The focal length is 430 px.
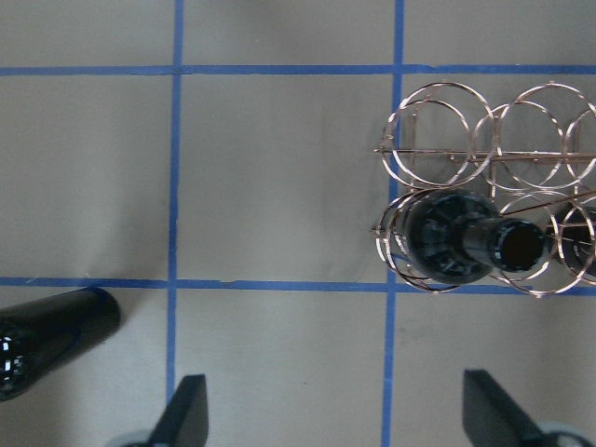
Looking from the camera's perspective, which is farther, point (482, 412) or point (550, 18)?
point (550, 18)

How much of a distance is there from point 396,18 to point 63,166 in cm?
40.4

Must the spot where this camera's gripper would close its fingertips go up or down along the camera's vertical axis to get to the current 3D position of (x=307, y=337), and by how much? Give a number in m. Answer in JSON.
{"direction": "down", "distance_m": 0.070}

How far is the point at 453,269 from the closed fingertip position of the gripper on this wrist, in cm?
17.5

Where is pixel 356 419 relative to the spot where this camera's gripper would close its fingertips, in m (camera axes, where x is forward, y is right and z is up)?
(0.322, 0.048, -0.162)

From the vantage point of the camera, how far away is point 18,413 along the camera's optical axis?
49.7 cm

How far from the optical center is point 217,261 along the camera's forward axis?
18.97 inches

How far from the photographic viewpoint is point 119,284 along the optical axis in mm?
488

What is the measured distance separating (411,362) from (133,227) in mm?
345

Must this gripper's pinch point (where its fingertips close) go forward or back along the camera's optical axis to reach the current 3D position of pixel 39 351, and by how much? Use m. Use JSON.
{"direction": "forward", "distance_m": 0.183}

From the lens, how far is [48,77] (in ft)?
1.582

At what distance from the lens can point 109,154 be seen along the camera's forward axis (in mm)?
483

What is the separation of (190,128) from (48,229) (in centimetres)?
19.9

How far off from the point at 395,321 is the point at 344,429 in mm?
135

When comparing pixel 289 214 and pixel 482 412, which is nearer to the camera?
pixel 482 412

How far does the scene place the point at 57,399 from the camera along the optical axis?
49.5 centimetres

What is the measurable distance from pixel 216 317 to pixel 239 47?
0.988 ft

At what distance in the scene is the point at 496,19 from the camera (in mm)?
462

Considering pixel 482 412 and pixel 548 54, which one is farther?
pixel 548 54

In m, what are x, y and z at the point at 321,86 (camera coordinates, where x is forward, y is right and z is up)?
(0.471, 0.020, 0.148)

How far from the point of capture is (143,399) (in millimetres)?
490

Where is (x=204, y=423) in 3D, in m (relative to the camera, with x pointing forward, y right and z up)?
(0.141, -0.032, -0.066)

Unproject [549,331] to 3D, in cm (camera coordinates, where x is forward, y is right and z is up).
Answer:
(47.0, 27.0, -12.1)

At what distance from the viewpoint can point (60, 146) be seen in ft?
1.590

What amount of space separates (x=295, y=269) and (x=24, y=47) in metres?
0.395
